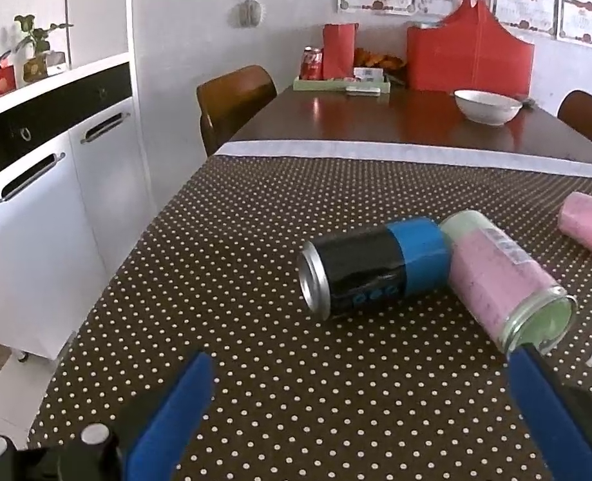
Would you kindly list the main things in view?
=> Cans, dotted tablecloth, bowl, chairs, plants, cabinet, red bag
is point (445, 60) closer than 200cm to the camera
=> Yes
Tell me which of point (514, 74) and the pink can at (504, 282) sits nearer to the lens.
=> pink can at (504, 282)
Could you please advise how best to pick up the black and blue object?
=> Please grip it gently around its curved sides, as it is lying down and could roll.
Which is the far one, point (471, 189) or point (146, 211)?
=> point (146, 211)
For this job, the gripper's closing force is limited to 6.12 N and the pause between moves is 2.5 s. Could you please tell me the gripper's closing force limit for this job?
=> 6.12 N
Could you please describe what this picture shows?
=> A gripper's blue-padded fingers reach over a table with a dotted cover, where a black and blue can and pink containers lie on their sides.
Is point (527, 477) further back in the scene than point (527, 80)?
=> No
